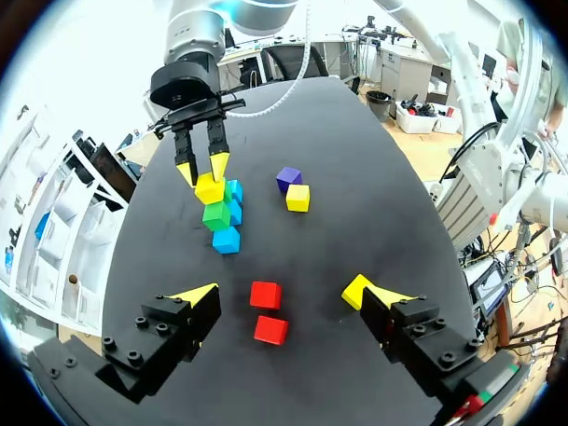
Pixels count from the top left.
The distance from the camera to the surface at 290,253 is 27.3 cm.
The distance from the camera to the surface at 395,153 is 35.0 cm.
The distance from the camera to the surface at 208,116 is 22.1 cm.
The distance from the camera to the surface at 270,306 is 20.8 cm.
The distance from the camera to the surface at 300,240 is 28.1 cm.
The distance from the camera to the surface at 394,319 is 6.7 cm.
